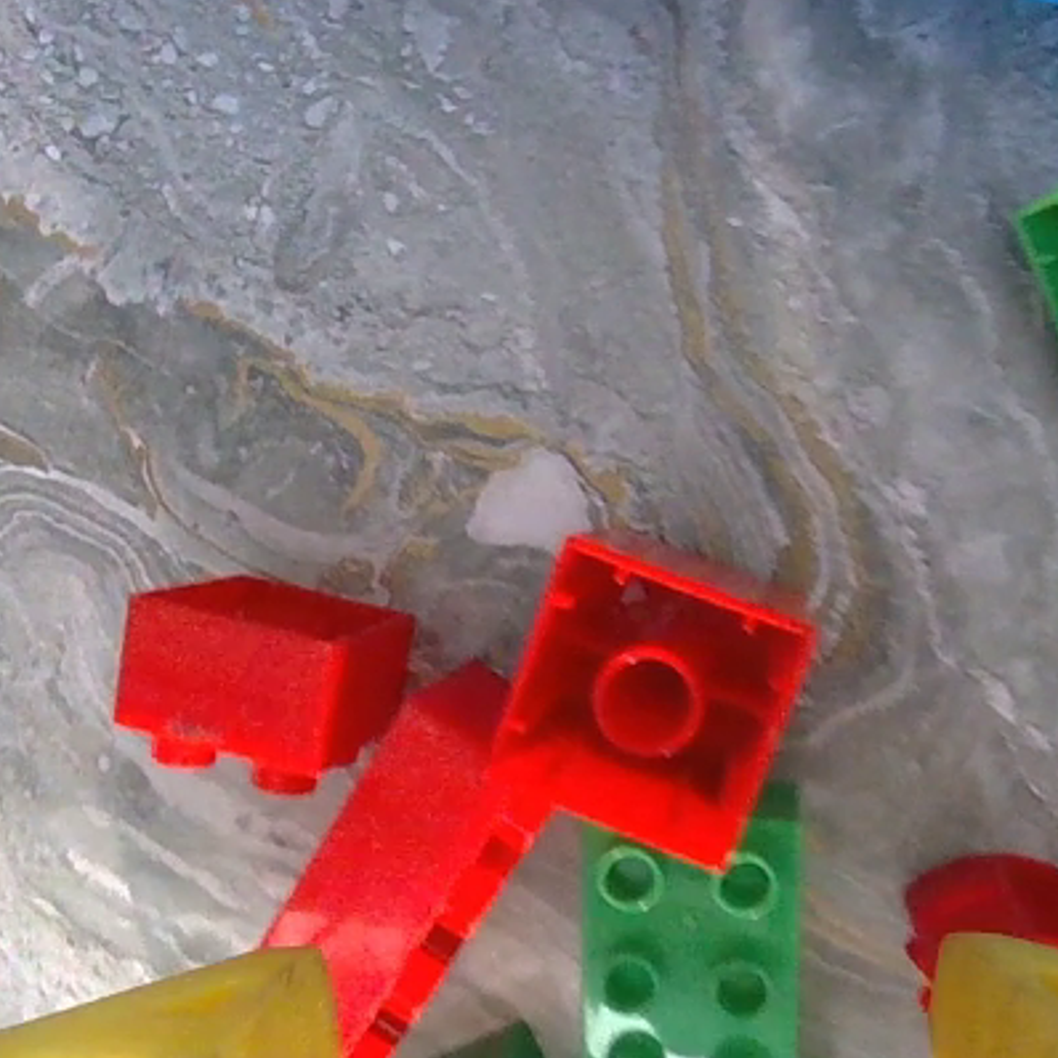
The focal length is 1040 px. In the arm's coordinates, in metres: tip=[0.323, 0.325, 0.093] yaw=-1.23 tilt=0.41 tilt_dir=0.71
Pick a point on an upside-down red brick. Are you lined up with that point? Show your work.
Upside-down red brick: pixel (655, 697)
Spot straight below the gripper: (675, 874)
Offset right in the picture: about -0.002 m
Offset up in the picture: about 0.021 m
Picture right, in the arm's axes = (cos(yaw), sin(yaw)) = (cos(-1.23), sin(-1.23)) = (0.334, -0.942)
Picture up, in the arm's axes = (-sin(yaw), cos(yaw)) = (0.942, 0.334)
Move = offset right * picture right + offset up * picture up = -0.002 * (0.334, -0.942) + 0.021 * (0.942, 0.334) = (0.019, 0.009) m
Target = tip + move = (0.323, 0.325) + (0.019, 0.009) = (0.342, 0.334) m
Length of the move = sqrt(0.019^2 + 0.009^2) = 0.021 m
Lined up (within 0.02 m)? 0.021 >= 0.02, so no
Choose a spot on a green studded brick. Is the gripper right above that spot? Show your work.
Green studded brick: pixel (689, 955)
Spot straight below the gripper: (675, 874)
Offset right in the picture: about -0.001 m
Offset up in the picture: about -0.020 m
Picture right, in the arm's axes = (cos(yaw), sin(yaw)) = (cos(-1.23), sin(-1.23)) = (0.334, -0.942)
Picture up, in the arm's axes = (-sin(yaw), cos(yaw)) = (0.942, 0.334)
Move = offset right * picture right + offset up * picture up = -0.001 * (0.334, -0.942) + (-0.020) * (0.942, 0.334) = (-0.019, -0.006) m
Target = tip + move = (0.323, 0.325) + (-0.019, -0.006) = (0.304, 0.319) m
Length of the move = sqrt((-0.019)^2 + (-0.006)^2) = 0.01992 m
Lined up (within 0.02 m)? 0.01992 < 0.02, so yes
